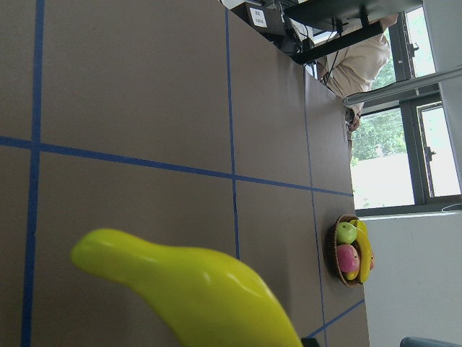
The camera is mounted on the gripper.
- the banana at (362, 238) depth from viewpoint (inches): 44.0
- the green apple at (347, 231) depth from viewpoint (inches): 41.3
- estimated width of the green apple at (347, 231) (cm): 6.3
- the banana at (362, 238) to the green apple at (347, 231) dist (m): 0.105
